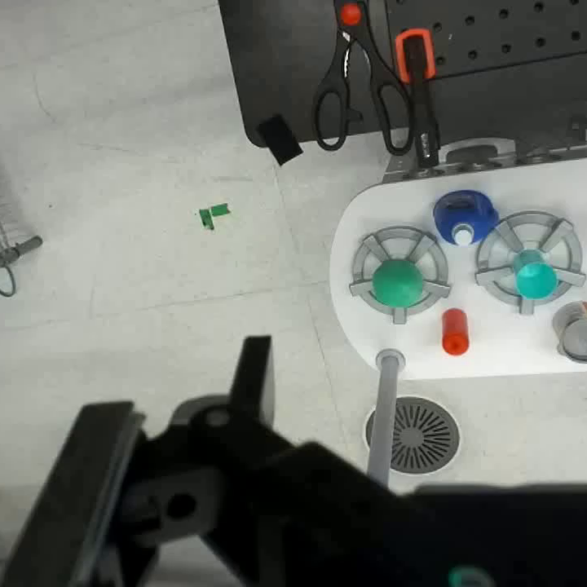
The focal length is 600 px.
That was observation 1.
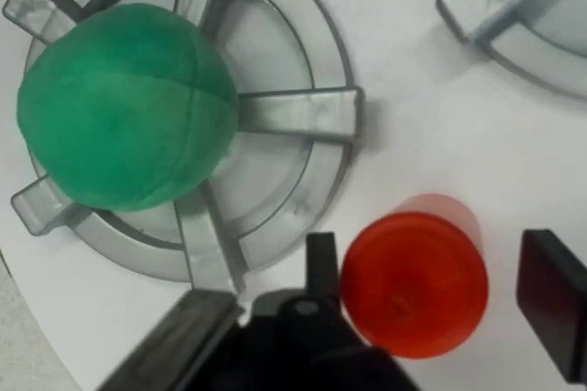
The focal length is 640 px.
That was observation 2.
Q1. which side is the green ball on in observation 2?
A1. Left

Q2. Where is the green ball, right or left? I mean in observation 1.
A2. Right

